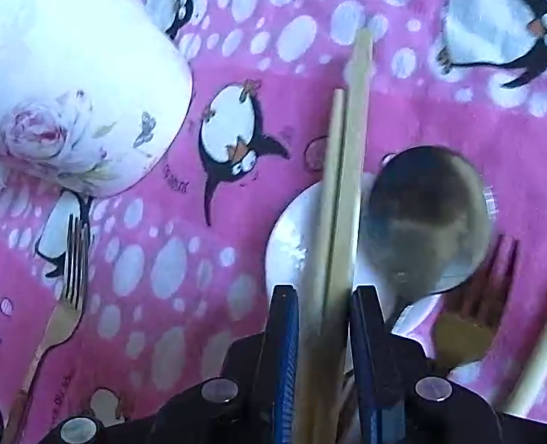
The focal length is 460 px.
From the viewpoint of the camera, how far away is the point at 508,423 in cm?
7.2

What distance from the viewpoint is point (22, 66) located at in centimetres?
13.9

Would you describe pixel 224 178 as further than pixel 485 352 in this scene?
Yes

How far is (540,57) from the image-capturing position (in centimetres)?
12.8

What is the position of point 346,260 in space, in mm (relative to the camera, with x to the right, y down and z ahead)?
(20, 11, 128)

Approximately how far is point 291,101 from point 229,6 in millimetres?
83

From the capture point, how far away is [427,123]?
14.4cm

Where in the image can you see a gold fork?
[476,312]

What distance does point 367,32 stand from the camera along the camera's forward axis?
16.9cm

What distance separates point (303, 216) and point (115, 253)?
99 mm

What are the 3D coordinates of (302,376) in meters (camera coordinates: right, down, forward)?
(0.007, 0.043, 0.122)

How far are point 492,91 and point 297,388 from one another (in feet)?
0.36

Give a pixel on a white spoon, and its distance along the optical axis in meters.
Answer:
(293, 245), 0.144 meters

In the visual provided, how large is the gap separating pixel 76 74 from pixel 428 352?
0.15 metres

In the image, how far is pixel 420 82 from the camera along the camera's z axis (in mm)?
151

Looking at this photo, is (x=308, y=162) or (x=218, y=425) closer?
(x=218, y=425)

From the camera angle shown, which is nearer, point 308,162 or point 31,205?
point 308,162

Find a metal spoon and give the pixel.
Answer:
(427, 223)

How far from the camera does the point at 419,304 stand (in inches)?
4.96

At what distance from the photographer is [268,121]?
0.18 m
